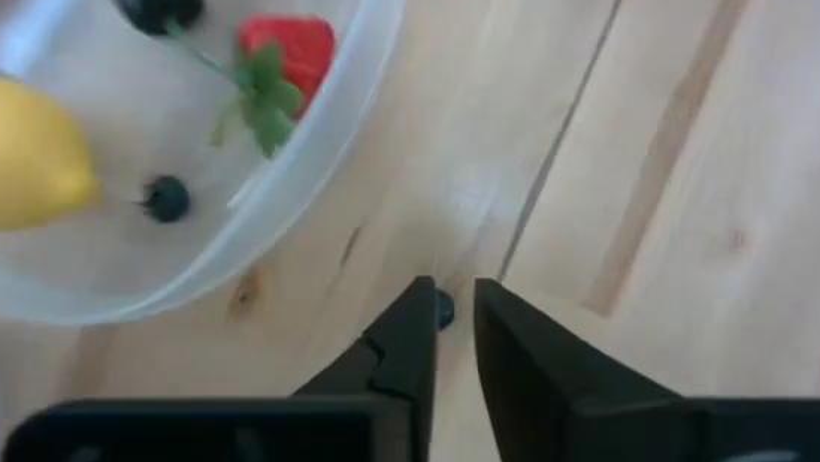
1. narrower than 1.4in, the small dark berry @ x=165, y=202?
yep
